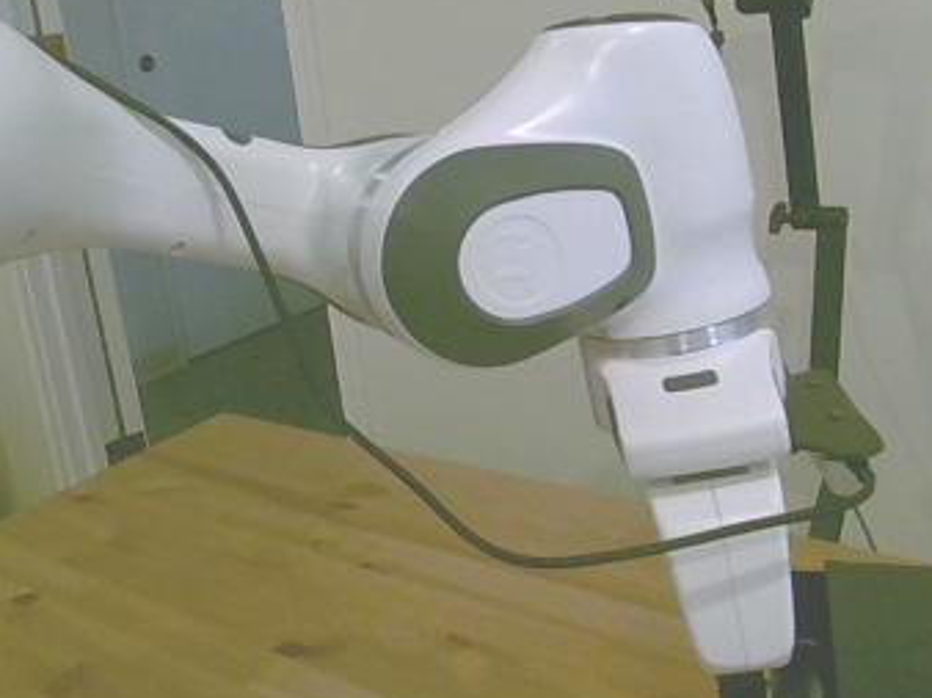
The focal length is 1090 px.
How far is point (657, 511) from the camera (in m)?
0.42
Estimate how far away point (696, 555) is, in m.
0.41
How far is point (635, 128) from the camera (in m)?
0.43
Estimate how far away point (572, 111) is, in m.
0.42
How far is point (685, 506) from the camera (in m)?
0.41
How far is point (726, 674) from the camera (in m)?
0.51
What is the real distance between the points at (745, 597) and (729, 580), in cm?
0.9
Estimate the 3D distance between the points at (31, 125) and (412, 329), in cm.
15.7
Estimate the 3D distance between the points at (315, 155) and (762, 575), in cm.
26.8
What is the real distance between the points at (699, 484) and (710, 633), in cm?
5.6
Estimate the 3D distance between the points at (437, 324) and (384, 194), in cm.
5.6
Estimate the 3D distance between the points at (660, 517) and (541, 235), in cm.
11.7
